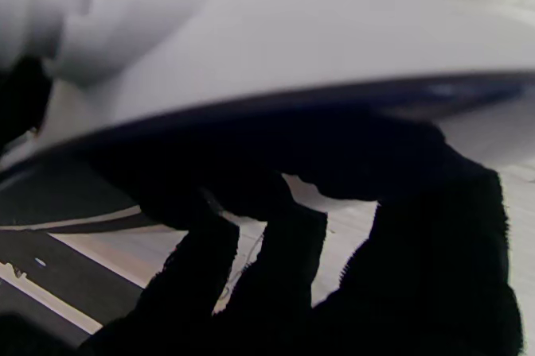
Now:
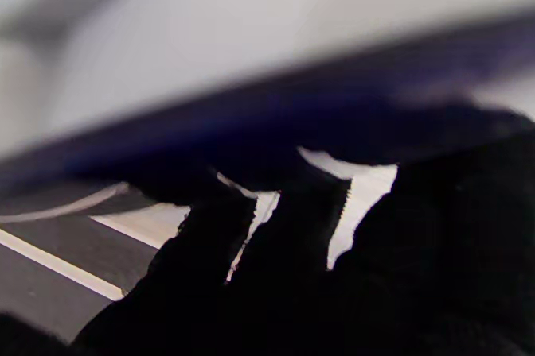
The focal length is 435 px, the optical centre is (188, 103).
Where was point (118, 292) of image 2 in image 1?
hidden
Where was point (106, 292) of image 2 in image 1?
hidden
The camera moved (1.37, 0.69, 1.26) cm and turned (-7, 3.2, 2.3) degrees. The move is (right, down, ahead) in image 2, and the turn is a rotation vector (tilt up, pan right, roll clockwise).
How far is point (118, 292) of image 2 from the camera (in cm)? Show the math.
Match in image 1: hidden, so can't triangulate
Estimated depth ≈ 43.0 cm
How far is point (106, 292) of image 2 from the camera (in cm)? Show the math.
Match in image 1: hidden, so can't triangulate
Estimated depth ≈ 43.1 cm
